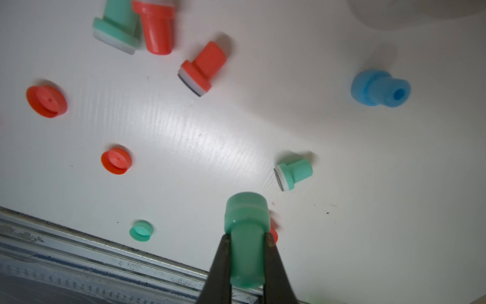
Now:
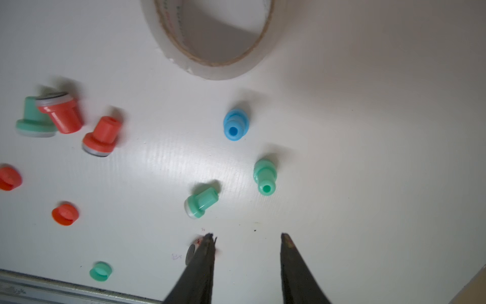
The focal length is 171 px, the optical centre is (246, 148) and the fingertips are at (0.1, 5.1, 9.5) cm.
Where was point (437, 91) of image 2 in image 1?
out of view
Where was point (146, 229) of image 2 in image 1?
[210, 194]
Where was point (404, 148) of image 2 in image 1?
out of view
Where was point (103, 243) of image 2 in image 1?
[154, 200]
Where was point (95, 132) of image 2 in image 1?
[198, 60]
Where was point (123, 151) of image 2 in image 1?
[220, 94]
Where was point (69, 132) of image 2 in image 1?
[158, 53]
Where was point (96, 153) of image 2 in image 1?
[194, 89]
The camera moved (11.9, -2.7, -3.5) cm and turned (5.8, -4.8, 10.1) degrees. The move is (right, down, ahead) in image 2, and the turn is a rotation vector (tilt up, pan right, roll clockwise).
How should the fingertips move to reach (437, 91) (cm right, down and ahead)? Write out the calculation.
Match in image 1: out of view, so can't triangulate
Depth ≈ 17.4 cm
Right of the camera ≈ 19.5 cm
Down from the camera ≈ -5.5 cm
Offset = (right, down, depth) − fingertips = (19.5, -5.5, 17.4) − (0.1, 5.1, 9.5) = (19.4, -10.6, 7.9) cm
Between the fingers? no
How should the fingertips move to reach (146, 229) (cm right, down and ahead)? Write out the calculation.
Match in image 1: (210, 194)
Lens distortion: small
Corrected for the turn = (210, 194) rotated by (-5.8, 4.8, -10.1) degrees = (234, 217)
Disparity in x = 234 − 146 = 88 px
Pixels from centre = 234 − 246 = -12 px
Depth = (focal length × move right − pixels from centre × move ahead) ÷ disparity = (171 × 11.9 − (-12) × (-3.5)) ÷ 88 = (2034.9 − 42) ÷ 88 = 1992.9 ÷ 88 = 22.6 cm
Right of the camera ≈ -13.3 cm
Down from the camera ≈ 10.0 cm
Offset = (right, down, depth) − fingertips = (-13.3, 10.0, 22.6) − (0.1, 5.1, 9.5) = (-13.4, 4.9, 13.1) cm
Between the fingers? no
